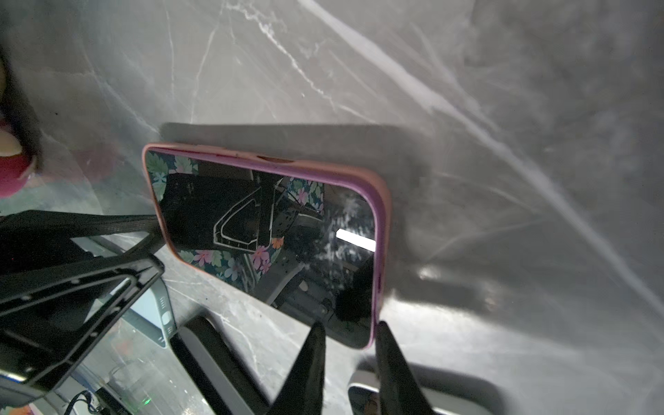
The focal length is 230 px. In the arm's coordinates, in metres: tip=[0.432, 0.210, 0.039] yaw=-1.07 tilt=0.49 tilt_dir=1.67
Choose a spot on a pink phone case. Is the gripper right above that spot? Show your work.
Pink phone case: at (358, 179)
Going straight down, the gripper lands at: (351, 318)
Offset right in the image ≈ 0.002 m
Offset up in the image ≈ 0.058 m
Image right, in the arm's axes = (cos(yaw), sin(yaw)) = (cos(-1.07), sin(-1.07)) = (0.480, -0.877)
Image up, in the arm's axes = (-sin(yaw), cos(yaw)) = (0.877, 0.480)
Move = offset right · image right + offset up · image up = 0.002 · (0.480, -0.877) + 0.058 · (0.877, 0.480) = (0.052, 0.026) m
Target = tip + move = (0.432, 0.210) + (0.052, 0.026) = (0.484, 0.236) m
Length of the move = √(0.052² + 0.026²) = 0.058 m
Lined up (within 0.02 m)? 0.058 ≥ 0.02, so no
